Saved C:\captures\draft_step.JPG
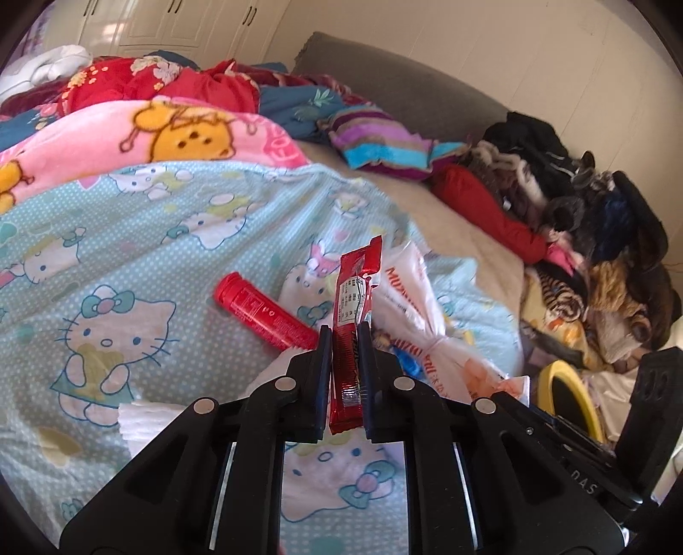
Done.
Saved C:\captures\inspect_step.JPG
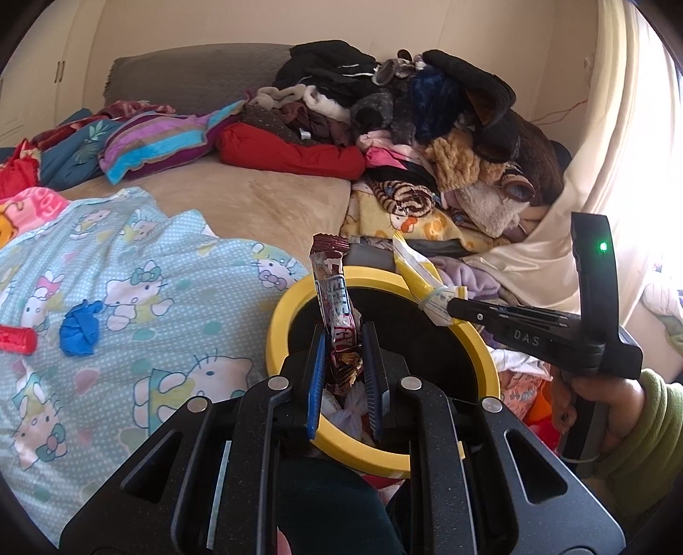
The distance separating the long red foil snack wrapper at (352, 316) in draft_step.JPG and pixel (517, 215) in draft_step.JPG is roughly 41.3 inches.
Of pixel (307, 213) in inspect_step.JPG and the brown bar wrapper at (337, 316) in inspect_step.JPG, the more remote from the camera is pixel (307, 213) in inspect_step.JPG.
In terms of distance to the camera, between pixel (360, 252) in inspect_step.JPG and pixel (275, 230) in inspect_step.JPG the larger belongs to pixel (360, 252) in inspect_step.JPG.
